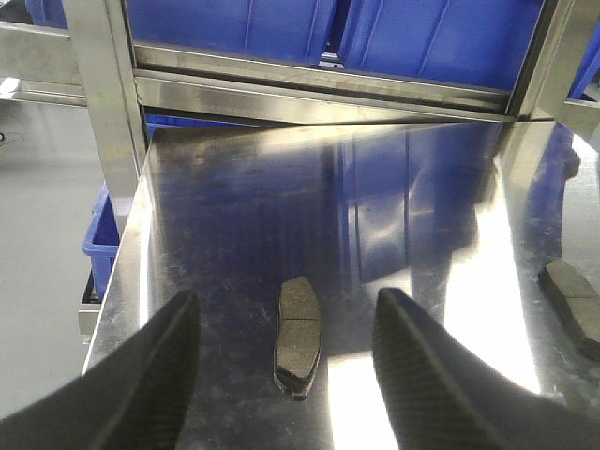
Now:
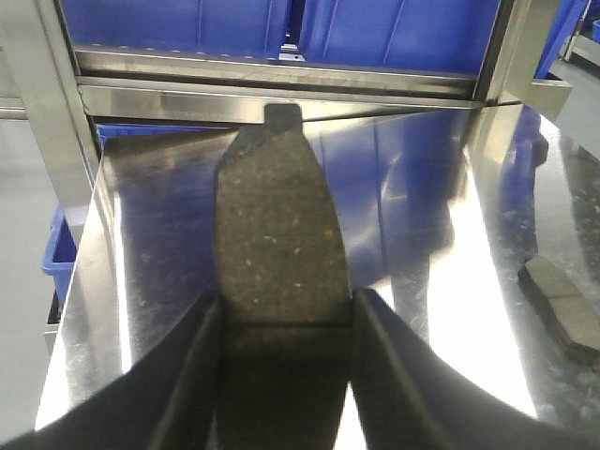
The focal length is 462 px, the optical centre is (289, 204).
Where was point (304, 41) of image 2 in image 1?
[344, 50]
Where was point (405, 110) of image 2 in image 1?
[438, 119]
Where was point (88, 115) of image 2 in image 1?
[140, 105]
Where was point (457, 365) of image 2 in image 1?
[472, 350]
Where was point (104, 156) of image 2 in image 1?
[152, 143]
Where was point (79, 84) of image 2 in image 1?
[135, 76]
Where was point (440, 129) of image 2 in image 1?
[471, 140]
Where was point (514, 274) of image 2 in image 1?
[534, 274]
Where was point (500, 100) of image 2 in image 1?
[532, 116]
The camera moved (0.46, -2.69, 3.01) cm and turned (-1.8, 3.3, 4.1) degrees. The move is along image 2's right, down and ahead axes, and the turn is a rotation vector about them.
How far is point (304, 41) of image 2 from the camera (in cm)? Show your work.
In image 1: (344, 50)
Lens distortion: small
Without the rotation = (344, 50) rotated by (1.8, -3.3, -4.1) degrees = (306, 32)
Shift in y = 32 - 41 = -9 px, too small to triangulate
Depth: about 71.0 cm
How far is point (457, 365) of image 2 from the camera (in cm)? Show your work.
In image 1: (472, 350)
Lens distortion: small
Without the rotation = (472, 350) rotated by (1.8, -3.3, -4.1) degrees = (450, 319)
Shift in y = 319 - 365 = -46 px
Pixels from centre = 319 - 204 = 115 px
Depth = (focal length * move down - pixels from centre * move ahead) / shift = (462 * (-2.69) - 115 * 3.01) / (-46) = (-1242.78 - 346.15) / (-46) = -1588.93 / (-46) = 34.5 cm
